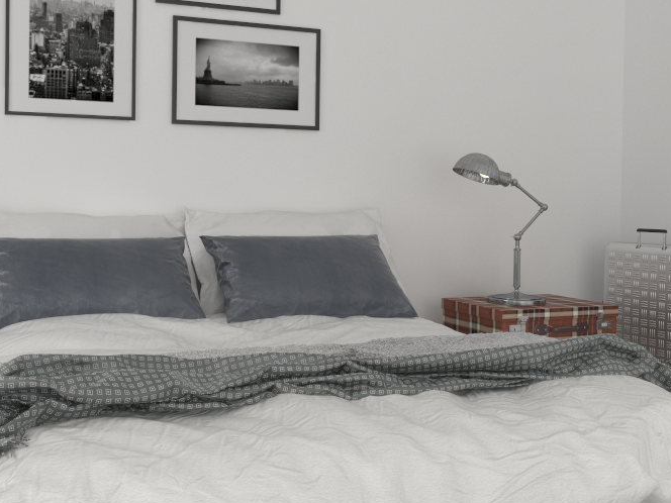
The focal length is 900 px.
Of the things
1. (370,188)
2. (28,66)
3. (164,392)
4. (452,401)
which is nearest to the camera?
(164,392)

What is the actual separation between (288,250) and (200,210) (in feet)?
1.76

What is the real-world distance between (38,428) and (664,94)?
12.8 ft

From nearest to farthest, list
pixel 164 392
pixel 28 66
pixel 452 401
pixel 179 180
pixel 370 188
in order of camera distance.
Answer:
pixel 164 392, pixel 452 401, pixel 28 66, pixel 179 180, pixel 370 188

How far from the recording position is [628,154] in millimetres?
5035

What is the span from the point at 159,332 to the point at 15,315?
0.51 meters

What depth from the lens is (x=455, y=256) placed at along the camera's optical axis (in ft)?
15.3

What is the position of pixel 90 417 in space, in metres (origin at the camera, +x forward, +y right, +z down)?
(2.07, -0.56, 0.38)

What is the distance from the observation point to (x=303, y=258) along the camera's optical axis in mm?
3682

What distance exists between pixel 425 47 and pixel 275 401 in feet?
9.02

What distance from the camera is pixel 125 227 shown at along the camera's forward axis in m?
3.69

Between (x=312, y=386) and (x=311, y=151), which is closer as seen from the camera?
(x=312, y=386)

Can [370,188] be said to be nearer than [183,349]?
No

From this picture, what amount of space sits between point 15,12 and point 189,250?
1.25m

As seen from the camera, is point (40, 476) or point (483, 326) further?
point (483, 326)

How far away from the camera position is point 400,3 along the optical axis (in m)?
4.44

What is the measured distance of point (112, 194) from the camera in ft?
12.8

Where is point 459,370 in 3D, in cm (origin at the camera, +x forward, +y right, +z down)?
(252, 34, 33)

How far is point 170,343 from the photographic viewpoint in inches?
119

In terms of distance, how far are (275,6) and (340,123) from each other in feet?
2.09

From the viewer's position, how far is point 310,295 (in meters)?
3.58

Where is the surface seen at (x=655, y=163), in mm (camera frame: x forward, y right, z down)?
(4852, 1726, -479)

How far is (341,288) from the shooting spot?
364 centimetres
